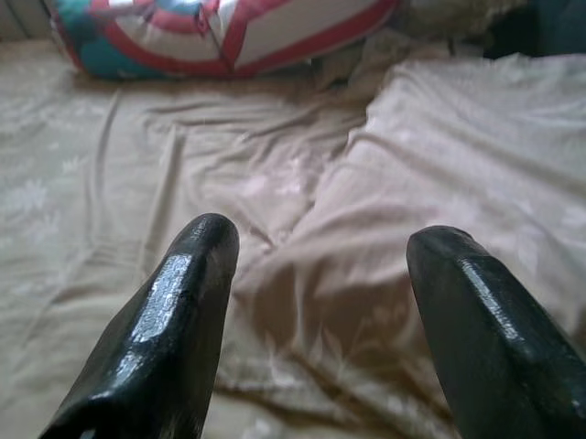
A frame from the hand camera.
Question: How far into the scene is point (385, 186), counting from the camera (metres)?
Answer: Maybe 0.370 metres.

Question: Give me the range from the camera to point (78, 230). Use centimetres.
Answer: It's about 49.3 centimetres away.

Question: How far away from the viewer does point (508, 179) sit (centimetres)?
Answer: Roughly 34.4 centimetres.

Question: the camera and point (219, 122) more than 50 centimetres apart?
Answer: Yes

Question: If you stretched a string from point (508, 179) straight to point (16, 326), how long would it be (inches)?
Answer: Best guess: 20.5 inches.

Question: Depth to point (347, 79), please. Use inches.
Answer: About 29.1 inches.

